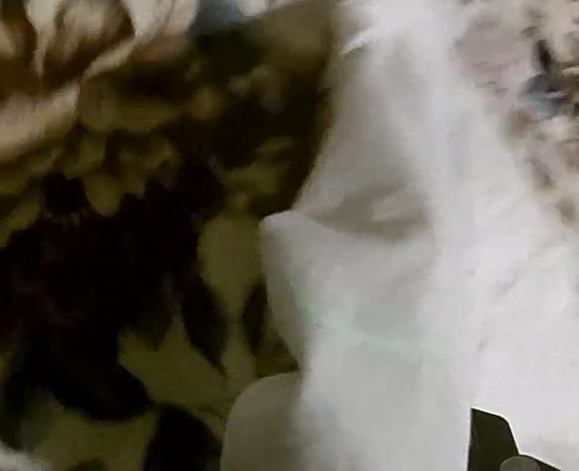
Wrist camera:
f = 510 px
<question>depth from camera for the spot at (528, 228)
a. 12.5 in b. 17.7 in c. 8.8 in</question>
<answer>a</answer>
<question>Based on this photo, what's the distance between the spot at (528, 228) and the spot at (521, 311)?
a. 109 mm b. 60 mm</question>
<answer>b</answer>
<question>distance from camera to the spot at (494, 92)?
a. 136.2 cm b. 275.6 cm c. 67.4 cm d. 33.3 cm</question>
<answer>d</answer>
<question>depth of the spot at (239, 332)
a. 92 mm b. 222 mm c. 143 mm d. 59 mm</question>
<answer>b</answer>
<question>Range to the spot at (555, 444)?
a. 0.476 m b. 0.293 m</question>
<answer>b</answer>
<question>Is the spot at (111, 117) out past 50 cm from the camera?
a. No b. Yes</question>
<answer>a</answer>
